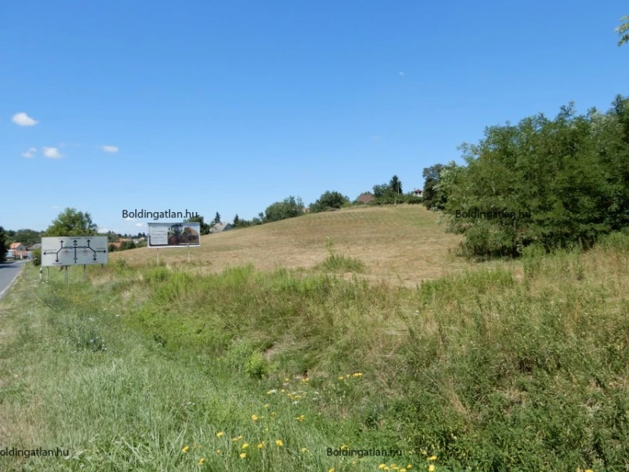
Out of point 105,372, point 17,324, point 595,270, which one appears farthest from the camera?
point 17,324

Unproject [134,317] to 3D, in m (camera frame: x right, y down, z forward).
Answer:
(-5.15, 2.33, 13.13)

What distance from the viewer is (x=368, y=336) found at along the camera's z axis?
25.4 feet

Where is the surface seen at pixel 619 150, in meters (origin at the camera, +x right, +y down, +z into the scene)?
(11.55, -3.22, 16.99)

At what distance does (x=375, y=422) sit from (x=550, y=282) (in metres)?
5.50

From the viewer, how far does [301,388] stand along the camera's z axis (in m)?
6.98

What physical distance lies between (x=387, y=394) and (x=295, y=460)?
2775mm

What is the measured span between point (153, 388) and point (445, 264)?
14589 millimetres

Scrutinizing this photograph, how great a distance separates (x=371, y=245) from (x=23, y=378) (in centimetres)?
2957

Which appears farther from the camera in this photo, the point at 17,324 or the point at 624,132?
the point at 624,132

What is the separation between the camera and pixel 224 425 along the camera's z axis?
464 cm

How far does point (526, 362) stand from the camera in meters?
5.82

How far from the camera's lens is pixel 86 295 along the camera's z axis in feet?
62.8

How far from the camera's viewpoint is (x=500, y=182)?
18.6 metres

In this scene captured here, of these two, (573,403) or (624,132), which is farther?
(624,132)

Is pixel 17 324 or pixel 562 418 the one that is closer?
pixel 562 418

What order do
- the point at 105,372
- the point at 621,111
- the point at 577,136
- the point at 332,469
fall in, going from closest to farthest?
the point at 332,469
the point at 105,372
the point at 577,136
the point at 621,111

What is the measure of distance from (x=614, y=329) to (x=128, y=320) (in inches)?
455

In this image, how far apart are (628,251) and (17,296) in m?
25.1

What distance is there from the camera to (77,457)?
3.84m

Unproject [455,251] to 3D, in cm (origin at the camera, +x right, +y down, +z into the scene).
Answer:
(717, 77, 2305)

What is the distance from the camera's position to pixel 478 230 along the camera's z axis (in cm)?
1962

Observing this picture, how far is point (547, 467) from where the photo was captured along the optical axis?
13.3 ft
